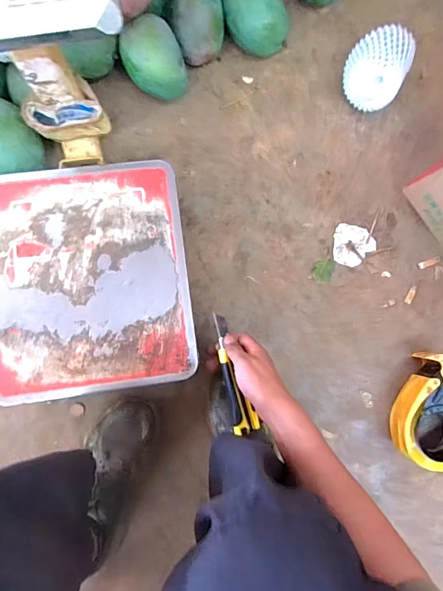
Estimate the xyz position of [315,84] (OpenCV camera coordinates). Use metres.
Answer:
(0.174, -0.389, 0.702)

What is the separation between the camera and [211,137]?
680 millimetres

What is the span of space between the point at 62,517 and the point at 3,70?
0.633 meters

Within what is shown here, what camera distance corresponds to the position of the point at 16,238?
1.824ft

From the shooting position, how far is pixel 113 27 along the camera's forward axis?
37.5 cm

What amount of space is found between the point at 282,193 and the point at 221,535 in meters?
0.581

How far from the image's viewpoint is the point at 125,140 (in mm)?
672

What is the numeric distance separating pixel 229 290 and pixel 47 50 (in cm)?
41.4

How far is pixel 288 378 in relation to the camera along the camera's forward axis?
646mm

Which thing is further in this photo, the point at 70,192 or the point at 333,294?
the point at 333,294

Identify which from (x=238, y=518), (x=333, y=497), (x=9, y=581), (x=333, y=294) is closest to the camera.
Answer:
(x=238, y=518)

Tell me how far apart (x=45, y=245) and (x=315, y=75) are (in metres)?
0.563

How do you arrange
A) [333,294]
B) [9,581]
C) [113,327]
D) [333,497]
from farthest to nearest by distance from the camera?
1. [333,294]
2. [113,327]
3. [333,497]
4. [9,581]

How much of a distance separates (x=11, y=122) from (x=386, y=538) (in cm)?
70.0

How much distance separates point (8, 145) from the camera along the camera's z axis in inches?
22.17

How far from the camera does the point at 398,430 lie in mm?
606

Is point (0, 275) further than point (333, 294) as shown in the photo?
No

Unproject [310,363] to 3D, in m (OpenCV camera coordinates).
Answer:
(0.151, 0.115, 0.647)

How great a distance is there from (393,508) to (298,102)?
720 millimetres

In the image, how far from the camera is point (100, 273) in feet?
1.829

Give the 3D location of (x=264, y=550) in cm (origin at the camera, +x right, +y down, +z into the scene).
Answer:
(2.1, 12.7, 19.1)

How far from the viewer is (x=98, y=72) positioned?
2.073 feet

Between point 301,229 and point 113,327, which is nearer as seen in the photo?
point 113,327
